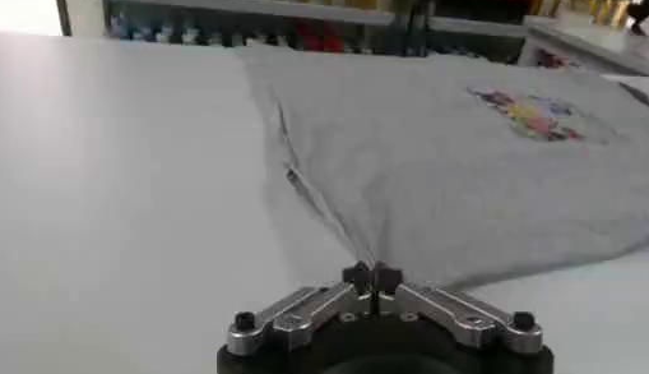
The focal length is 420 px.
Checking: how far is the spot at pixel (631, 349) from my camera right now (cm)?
19.5 cm
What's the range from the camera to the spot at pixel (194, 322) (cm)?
18.5 cm
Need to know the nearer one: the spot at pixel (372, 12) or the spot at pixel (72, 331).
the spot at pixel (72, 331)
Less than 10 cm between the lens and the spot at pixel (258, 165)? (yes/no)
no
